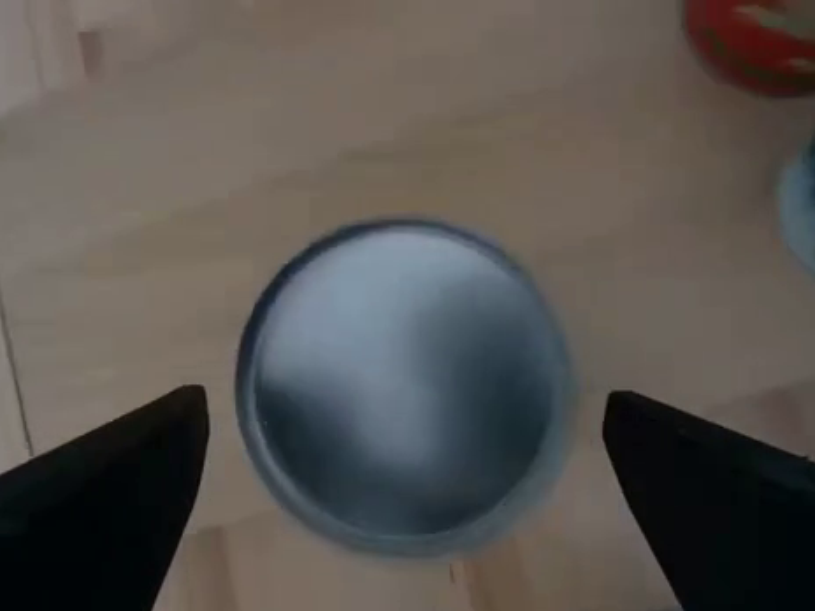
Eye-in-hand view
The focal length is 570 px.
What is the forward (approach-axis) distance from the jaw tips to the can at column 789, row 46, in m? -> Approx. 0.075m.
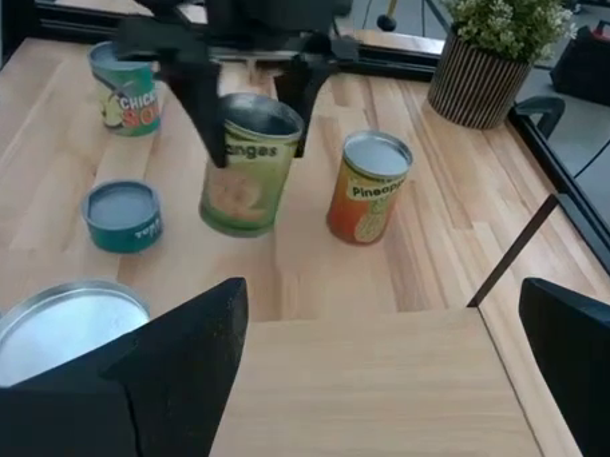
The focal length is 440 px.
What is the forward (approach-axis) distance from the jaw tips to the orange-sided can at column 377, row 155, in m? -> Approx. 0.312m.
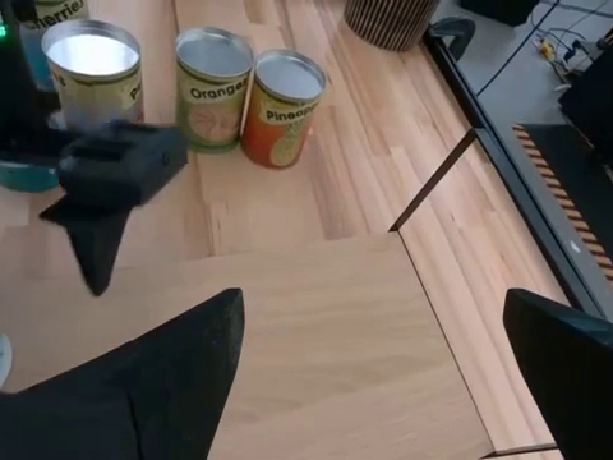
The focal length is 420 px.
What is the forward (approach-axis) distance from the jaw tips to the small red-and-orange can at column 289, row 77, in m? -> Approx. 0.312m.
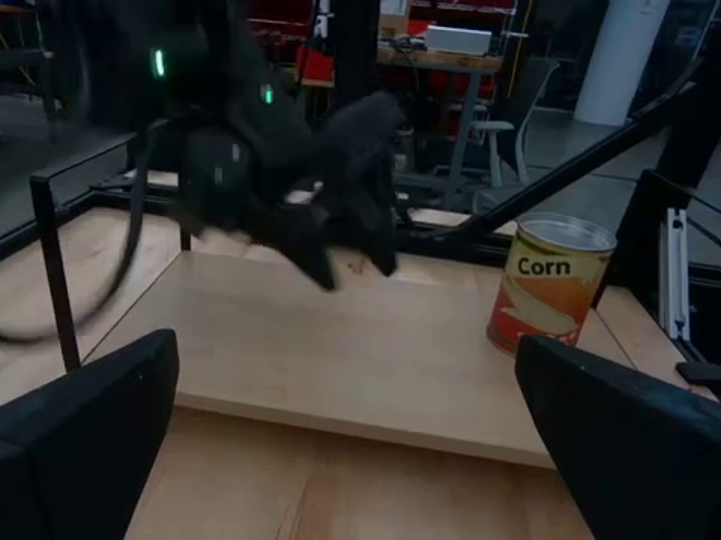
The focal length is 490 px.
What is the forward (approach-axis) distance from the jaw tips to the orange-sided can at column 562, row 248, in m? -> Approx. 0.225m.
